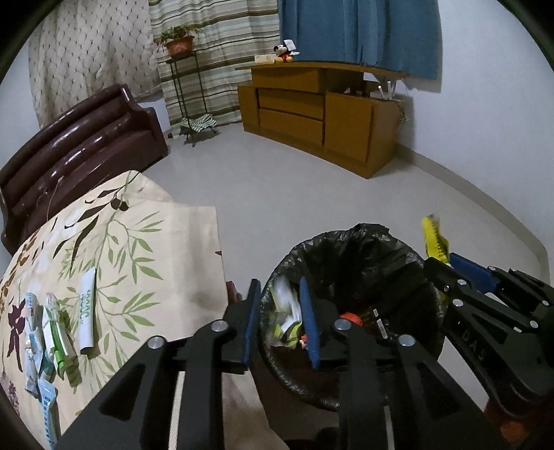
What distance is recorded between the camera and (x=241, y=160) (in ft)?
5.048

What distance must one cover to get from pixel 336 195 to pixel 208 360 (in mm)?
1180

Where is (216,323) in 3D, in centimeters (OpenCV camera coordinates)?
(-2.6, 3.7, 7.8)

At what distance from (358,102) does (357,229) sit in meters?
0.999

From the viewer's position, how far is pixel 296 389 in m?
0.184

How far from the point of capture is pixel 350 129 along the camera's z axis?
110.0 cm

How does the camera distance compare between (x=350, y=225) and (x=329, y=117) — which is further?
(x=329, y=117)

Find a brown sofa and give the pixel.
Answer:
[80,149]

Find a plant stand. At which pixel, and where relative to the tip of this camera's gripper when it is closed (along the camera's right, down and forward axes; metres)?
(187, 87), offset (-0.958, -1.541, 1.533)

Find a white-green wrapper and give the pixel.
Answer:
(286, 312)

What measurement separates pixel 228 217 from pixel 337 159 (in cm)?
81.0

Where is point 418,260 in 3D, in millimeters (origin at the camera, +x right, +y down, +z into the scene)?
(196, 39, 253)

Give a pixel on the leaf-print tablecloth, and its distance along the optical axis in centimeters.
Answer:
[145, 249], 16.7 centimeters

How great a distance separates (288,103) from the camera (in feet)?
4.353

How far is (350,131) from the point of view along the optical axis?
110.8 centimetres

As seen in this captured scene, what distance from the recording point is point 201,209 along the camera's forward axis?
229 mm

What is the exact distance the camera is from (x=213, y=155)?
65.33 inches

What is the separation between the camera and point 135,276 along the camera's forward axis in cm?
14.7

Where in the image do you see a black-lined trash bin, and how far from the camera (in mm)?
(364, 249), 298 mm

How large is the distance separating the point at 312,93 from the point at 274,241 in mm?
962

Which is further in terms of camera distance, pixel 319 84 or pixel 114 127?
pixel 114 127

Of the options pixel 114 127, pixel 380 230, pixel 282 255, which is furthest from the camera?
pixel 114 127

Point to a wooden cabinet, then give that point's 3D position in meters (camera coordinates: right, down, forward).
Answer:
(322, 114), at (0.269, -0.748, 1.184)
